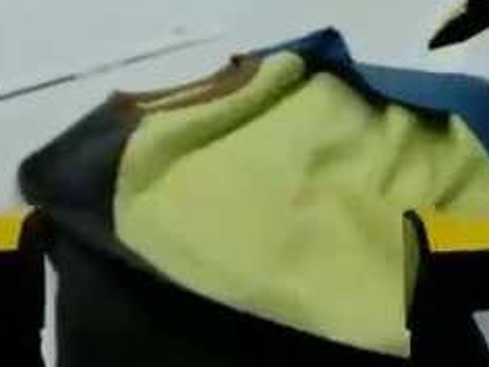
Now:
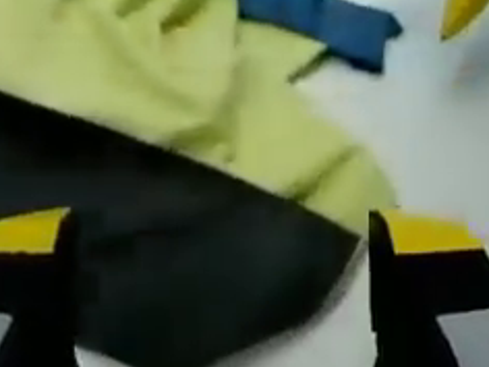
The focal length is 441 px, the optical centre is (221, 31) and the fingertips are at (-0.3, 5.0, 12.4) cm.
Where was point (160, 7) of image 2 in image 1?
[417, 186]
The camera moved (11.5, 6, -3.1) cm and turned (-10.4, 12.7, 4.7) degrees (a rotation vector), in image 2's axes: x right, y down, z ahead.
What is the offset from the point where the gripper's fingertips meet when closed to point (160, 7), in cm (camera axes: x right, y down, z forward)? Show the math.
In image 1: (417, 186)
Lens distortion: too large to triangulate
Depth: about 31.2 cm
Right of the camera = (x - centre x) * depth / focal length = (160 - 221) * 31.2 / 441 = -4.3 cm
Down from the camera = (y - centre y) * depth / focal length = (7 - 31) * 31.2 / 441 = -1.7 cm
Offset = (right, down, depth) - fingertips = (-4.3, -1.7, 31.2) - (-0.3, 5.0, 12.4) = (-4.0, -6.7, 18.8) cm
Would the fingertips close on that exact spot? no
